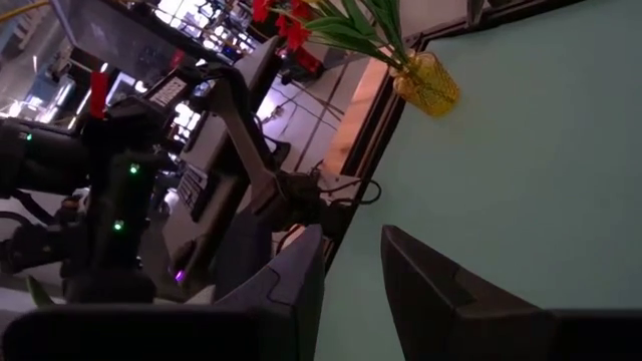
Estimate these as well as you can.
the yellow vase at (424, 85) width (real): 7cm
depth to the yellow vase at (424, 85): 46cm
